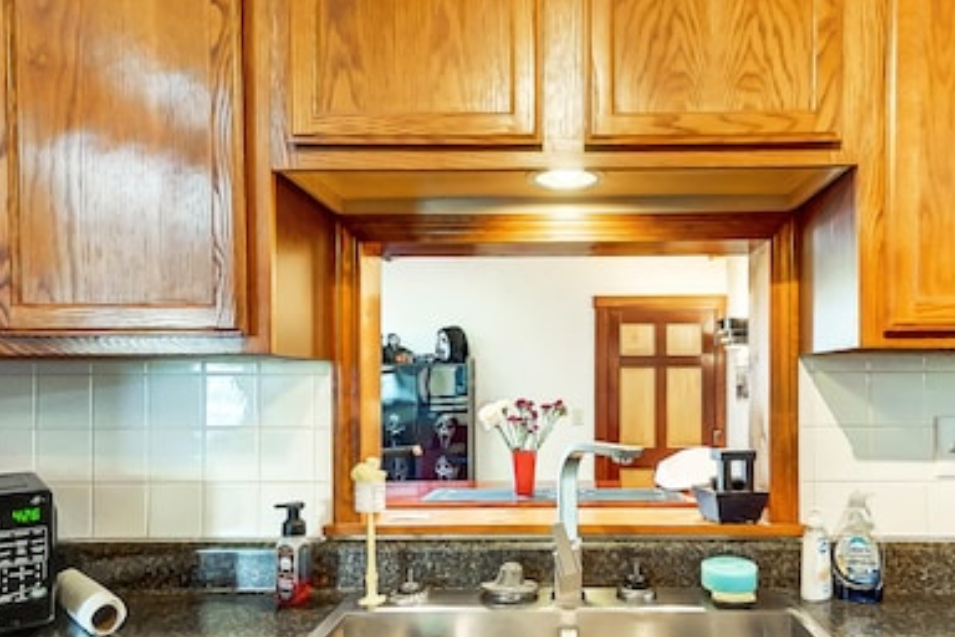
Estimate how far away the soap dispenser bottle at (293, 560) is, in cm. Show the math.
Opposite edges: (293, 500), (293, 606)
Physical span: about 19.1 cm
Span in the image = 606 - 500 = 106 px
Focal length: about 720 px
Depth = focal length * physical span / span in the image = 720 * 19.1 / 106 = 129.7 cm
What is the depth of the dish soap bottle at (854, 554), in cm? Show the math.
Opposite edges: (858, 492), (858, 602)
Physical span: about 20.2 cm
Span in the image = 602 - 492 = 110 px
Depth = focal length * physical span / span in the image = 720 * 20.2 / 110 = 132.2 cm
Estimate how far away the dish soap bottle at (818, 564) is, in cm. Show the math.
Opposite edges: (816, 514), (815, 603)
Physical span: about 16.1 cm
Span in the image = sqrt((816 - 815)^2 + (603 - 514)^2) = 89 px
Depth = focal length * physical span / span in the image = 720 * 16.1 / 89 = 130.2 cm
